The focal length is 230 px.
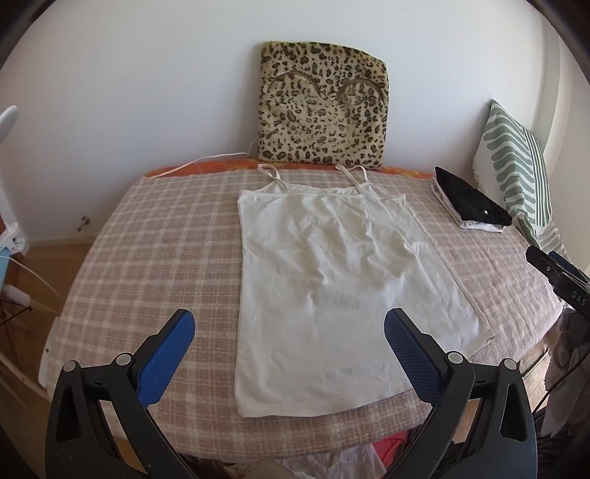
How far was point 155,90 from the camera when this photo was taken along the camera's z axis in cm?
46.3

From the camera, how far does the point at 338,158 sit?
0.593 m

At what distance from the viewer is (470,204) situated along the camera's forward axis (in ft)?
1.491

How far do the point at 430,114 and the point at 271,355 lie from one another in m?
0.856

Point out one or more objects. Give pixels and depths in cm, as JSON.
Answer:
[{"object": "white thin-strapped cotton camisole", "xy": [325, 280], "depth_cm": 30.2}]

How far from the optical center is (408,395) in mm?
195

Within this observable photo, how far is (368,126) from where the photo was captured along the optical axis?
549 millimetres

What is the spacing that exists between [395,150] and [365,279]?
59.4 cm

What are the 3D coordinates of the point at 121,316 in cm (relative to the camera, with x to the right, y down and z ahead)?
(-23.9, 10.1, 24.1)

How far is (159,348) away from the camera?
0.225ft

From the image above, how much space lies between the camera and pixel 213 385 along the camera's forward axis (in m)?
0.198

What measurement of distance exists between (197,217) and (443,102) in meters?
0.874

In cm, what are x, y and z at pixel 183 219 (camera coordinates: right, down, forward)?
(-20.5, -4.8, 39.8)

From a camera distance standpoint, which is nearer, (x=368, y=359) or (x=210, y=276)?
(x=368, y=359)

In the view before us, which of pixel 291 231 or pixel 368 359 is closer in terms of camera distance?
pixel 368 359

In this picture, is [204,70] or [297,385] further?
[204,70]

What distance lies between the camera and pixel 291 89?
1.639 ft

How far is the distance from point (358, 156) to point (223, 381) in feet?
2.008
